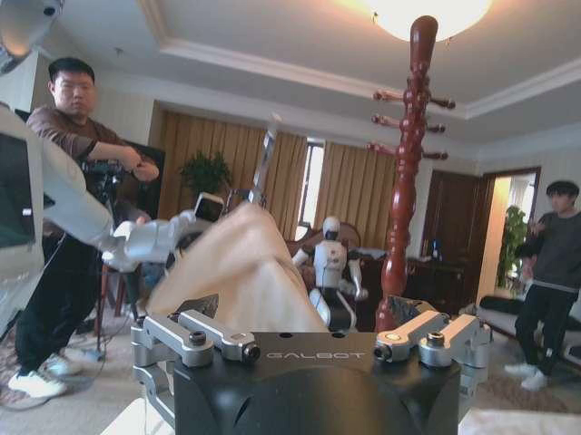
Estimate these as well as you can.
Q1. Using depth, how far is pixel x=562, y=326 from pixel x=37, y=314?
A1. 11.8 ft

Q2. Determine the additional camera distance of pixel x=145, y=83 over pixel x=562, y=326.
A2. 5.4 ft

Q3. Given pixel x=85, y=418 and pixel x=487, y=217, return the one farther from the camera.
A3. pixel x=487, y=217

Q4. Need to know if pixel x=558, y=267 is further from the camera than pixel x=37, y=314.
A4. yes

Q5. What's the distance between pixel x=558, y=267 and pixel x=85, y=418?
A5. 10.8 ft

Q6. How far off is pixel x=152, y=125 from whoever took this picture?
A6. 14.9 ft

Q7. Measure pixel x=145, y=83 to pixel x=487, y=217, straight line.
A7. 16.4 ft

